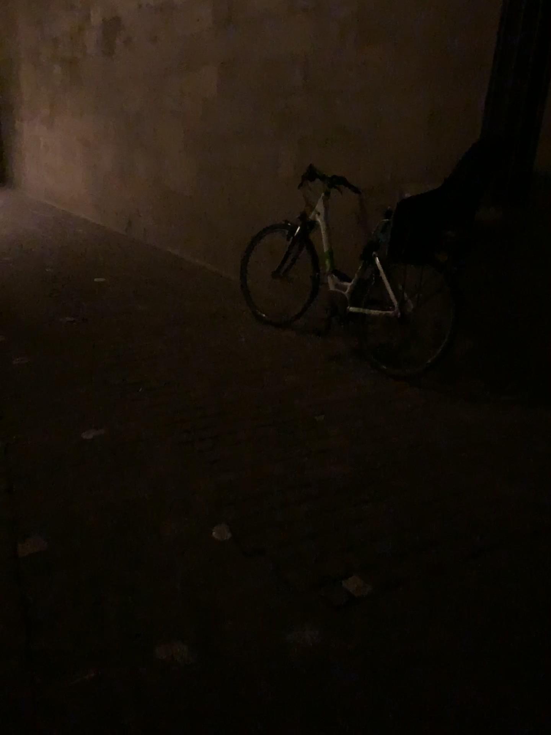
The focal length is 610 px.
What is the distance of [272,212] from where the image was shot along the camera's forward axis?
4949 mm

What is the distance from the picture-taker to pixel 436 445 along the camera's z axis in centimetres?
275

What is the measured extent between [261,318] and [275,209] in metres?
1.09

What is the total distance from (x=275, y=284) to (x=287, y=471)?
7.05 ft

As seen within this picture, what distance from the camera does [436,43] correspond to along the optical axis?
3.49 meters

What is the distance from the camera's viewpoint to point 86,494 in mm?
2342

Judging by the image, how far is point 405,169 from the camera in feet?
12.5

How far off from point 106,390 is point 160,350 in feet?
2.04

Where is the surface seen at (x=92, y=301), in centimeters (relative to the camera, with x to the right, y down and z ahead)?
(-140, -44, 468)

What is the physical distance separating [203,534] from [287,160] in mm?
3388

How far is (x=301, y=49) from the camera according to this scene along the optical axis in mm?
4422

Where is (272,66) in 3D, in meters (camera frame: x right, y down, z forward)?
(-0.01, -2.27, 4.72)

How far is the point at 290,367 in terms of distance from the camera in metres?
3.56

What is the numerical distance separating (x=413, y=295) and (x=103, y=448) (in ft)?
6.80

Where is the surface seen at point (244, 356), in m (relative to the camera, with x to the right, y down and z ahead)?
(-0.19, -0.02, 3.72)

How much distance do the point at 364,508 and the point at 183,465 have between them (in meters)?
0.77

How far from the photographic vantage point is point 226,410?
3.04 meters

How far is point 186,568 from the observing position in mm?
1963
